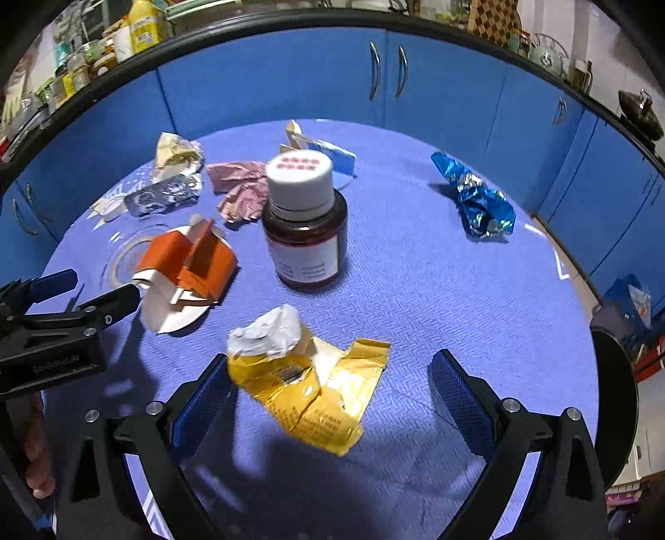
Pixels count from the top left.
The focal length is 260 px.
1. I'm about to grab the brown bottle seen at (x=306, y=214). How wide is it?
4.0 centimeters
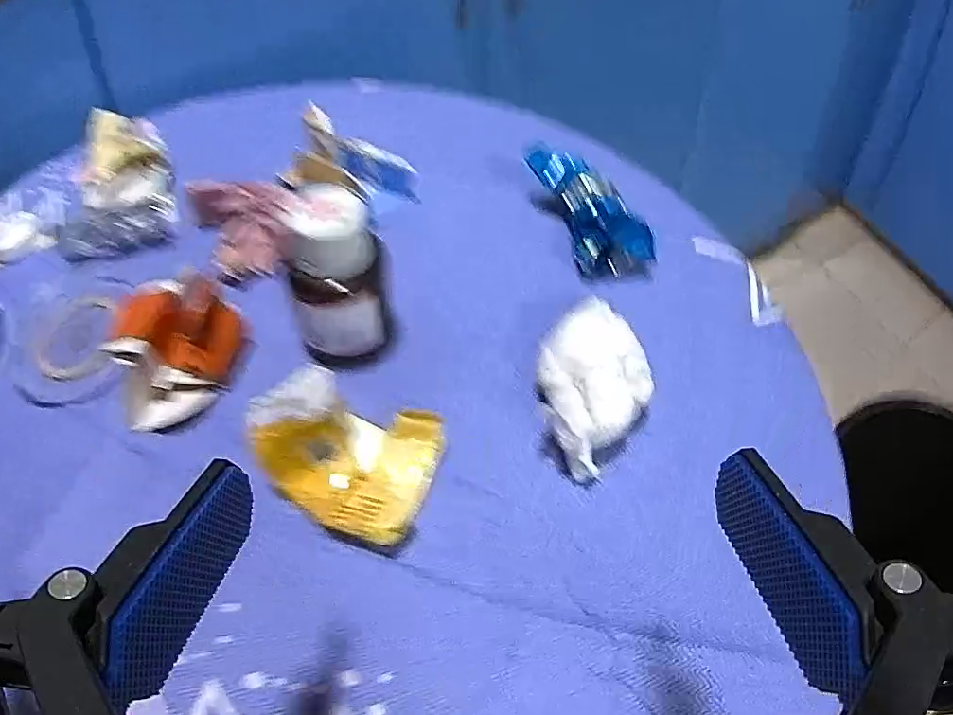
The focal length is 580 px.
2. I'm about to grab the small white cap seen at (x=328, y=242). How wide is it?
3.1 centimeters
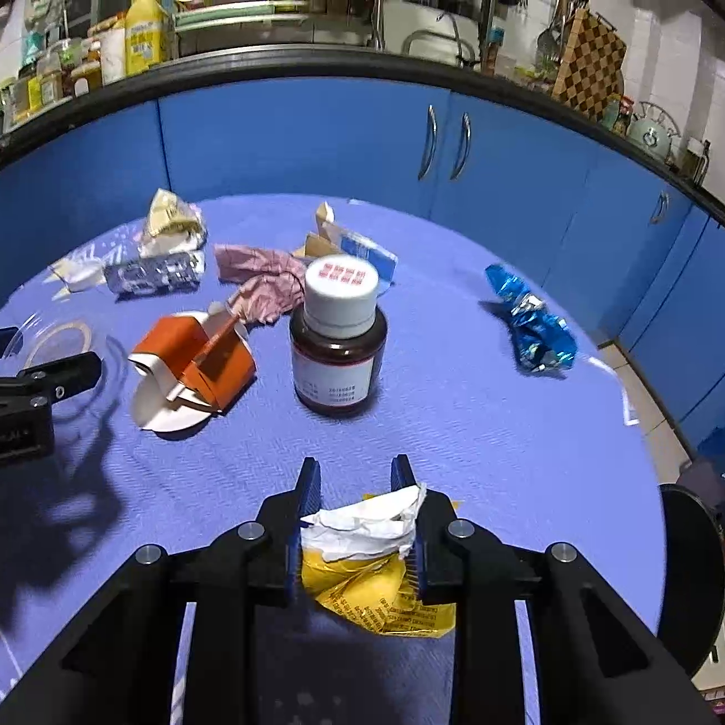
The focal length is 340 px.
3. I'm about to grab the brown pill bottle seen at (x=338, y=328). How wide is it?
4.1 centimeters
